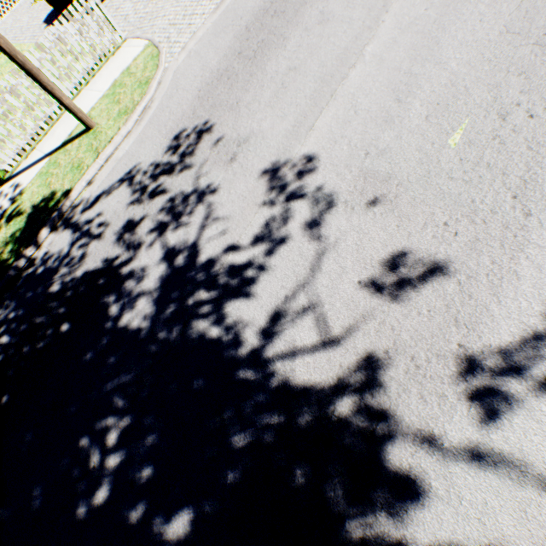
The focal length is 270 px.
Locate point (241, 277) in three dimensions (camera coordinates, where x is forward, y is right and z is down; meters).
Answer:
(3.73, -0.44, 0.06)

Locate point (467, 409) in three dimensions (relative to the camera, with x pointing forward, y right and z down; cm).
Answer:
(242, 172, 120)

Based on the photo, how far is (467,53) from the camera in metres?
3.86

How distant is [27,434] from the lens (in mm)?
3969

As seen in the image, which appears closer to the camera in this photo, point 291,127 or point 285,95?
point 291,127

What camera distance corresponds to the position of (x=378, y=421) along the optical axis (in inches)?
102

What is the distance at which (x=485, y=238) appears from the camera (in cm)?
288

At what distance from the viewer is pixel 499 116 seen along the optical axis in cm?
334

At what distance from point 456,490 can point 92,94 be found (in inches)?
424

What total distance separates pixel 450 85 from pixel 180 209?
4.39 metres

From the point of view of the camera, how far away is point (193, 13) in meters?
7.44

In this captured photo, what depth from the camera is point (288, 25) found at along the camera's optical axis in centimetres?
565

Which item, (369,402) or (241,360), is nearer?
(369,402)

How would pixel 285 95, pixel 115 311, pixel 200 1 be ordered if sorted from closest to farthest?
pixel 115 311 → pixel 285 95 → pixel 200 1

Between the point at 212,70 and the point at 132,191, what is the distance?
3259mm

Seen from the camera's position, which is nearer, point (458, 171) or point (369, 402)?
point (369, 402)

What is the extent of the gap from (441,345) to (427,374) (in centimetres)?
31

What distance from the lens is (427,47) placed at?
4.14m

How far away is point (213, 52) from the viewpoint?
6289mm

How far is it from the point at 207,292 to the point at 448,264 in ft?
9.69

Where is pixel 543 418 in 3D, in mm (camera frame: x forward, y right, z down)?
(2232, 2208, 1189)

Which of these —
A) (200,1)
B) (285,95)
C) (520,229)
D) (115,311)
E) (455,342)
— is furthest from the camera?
(200,1)

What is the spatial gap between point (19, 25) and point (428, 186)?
22.7 m
